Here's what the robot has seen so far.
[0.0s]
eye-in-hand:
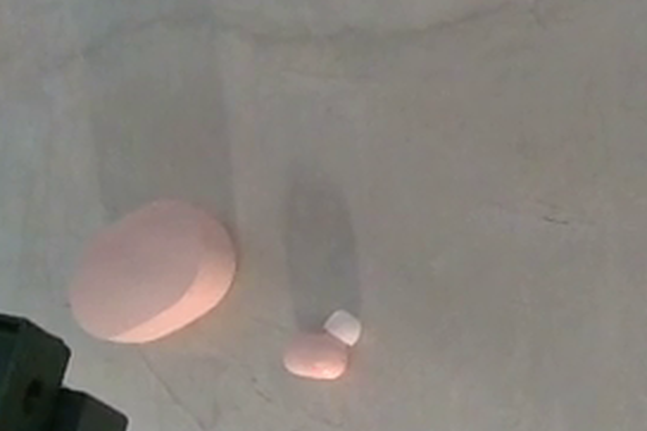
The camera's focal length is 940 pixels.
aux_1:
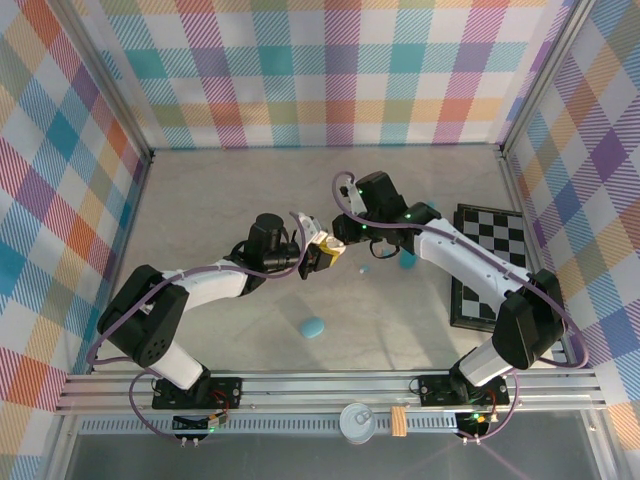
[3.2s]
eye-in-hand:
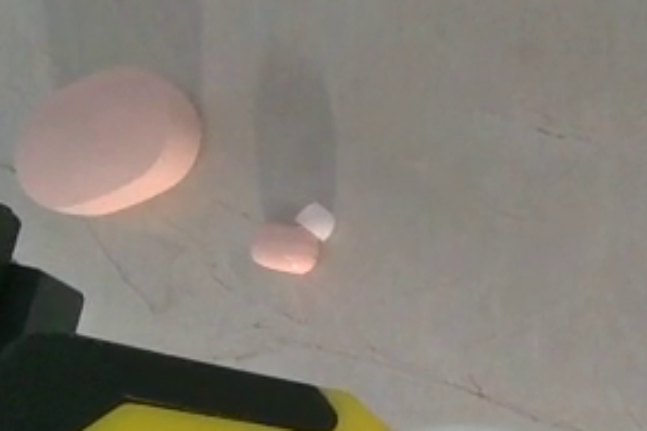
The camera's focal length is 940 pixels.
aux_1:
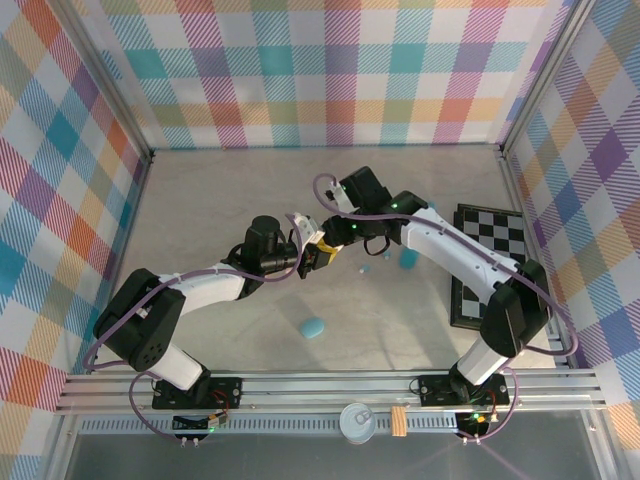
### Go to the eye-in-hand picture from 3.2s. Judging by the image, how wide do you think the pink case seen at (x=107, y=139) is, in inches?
Around 1.7 inches.

